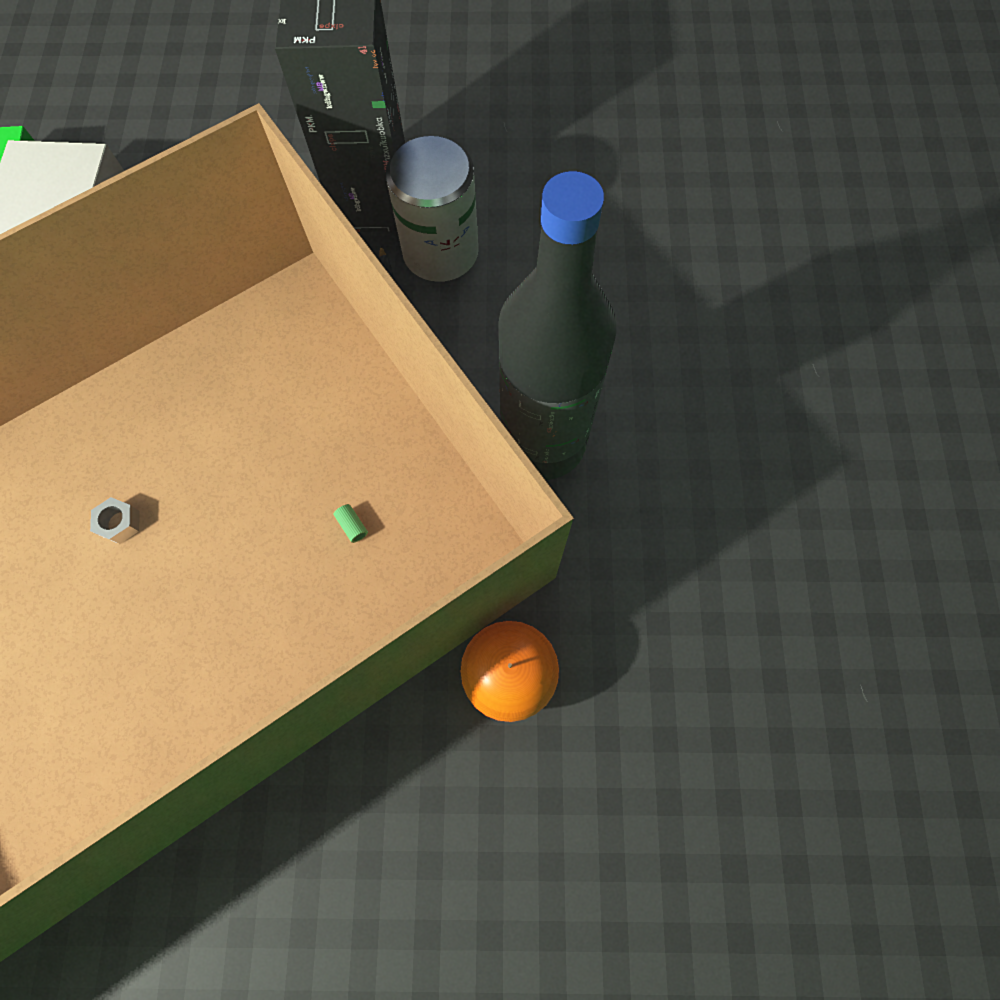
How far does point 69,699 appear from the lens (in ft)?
1.857

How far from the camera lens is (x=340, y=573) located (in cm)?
59.6

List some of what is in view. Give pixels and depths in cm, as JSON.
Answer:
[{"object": "can", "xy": [434, 207], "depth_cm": 58.9}, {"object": "nut", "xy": [107, 513], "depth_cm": 60.6}]

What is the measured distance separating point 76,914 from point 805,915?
1.735 ft

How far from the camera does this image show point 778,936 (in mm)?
512

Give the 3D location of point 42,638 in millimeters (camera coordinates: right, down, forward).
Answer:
(-372, 113, 582)

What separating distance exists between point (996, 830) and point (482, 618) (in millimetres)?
414

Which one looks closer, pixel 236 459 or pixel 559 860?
pixel 559 860

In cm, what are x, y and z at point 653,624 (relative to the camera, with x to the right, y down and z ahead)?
(12.5, 10.2, 58.3)

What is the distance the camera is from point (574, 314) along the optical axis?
1.360ft

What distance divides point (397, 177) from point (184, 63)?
0.384 metres

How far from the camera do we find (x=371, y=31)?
0.523 meters

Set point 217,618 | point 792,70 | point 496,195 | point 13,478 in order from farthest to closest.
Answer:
1. point 792,70
2. point 496,195
3. point 13,478
4. point 217,618

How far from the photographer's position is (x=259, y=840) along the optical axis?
53.5 cm

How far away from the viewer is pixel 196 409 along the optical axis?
2.118 feet

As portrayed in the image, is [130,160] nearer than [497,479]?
No

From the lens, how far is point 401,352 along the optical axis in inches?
23.33

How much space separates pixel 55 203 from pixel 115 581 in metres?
0.335
